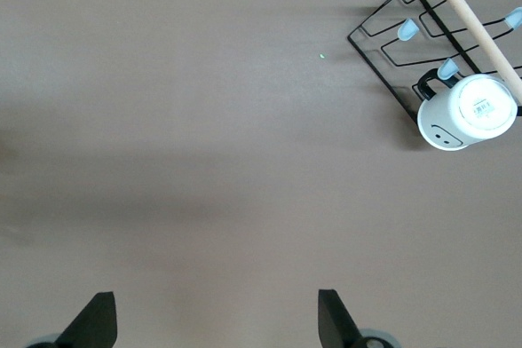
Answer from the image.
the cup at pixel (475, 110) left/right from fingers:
right: 31.8 centimetres
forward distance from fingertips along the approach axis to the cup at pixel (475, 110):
28.8 centimetres
